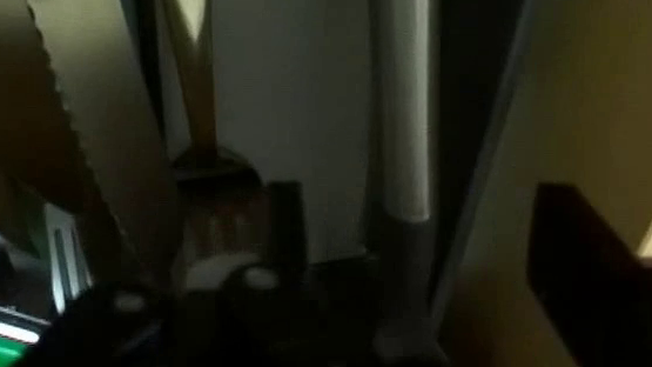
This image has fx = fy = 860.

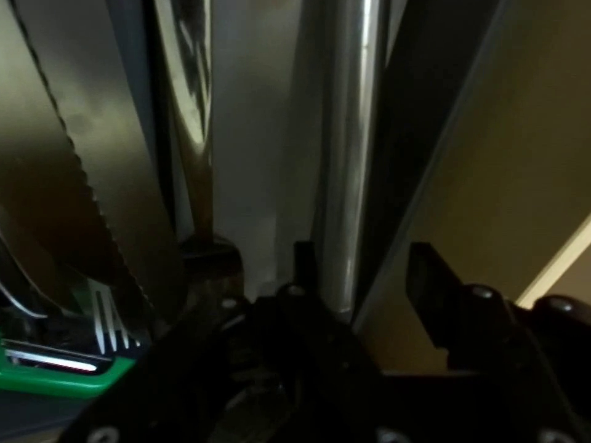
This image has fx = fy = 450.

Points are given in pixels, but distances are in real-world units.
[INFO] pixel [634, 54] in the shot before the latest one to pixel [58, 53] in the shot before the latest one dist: 157 millimetres.
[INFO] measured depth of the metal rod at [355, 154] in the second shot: 169 millimetres.
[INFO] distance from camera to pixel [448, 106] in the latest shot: 169 millimetres.
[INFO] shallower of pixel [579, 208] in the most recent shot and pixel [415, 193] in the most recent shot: Pixel [579, 208] in the most recent shot.
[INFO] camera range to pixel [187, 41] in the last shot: 152 millimetres.
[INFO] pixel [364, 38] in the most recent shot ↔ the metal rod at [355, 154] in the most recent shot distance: 40 millimetres.
